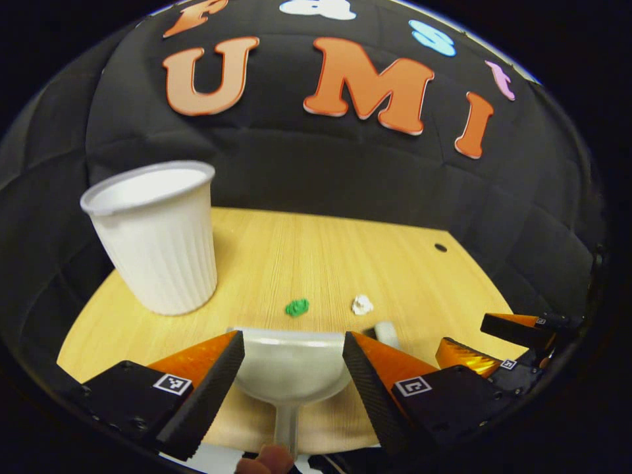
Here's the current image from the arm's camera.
Query: Which is nearer in depth, point (214, 350) or point (351, 345)? Tell me briefly.
Result: Point (214, 350), it seems.
Query: Which is closest to the camera between point (377, 360) and point (367, 343)? Answer in a sentence.
Result: The nearer one is point (377, 360).
Query: Let me know the depth of point (185, 355). Answer in a sentence.
Result: Point (185, 355) sits about 3.1 inches away.
Query: Let me know whether point (222, 372) is farther from the camera than 7 inches. Answer yes or no.
Result: no
Query: Work out how far point (220, 372) is from the camera's viewpoint. Tell me briefly.
Result: About 2.9 inches.
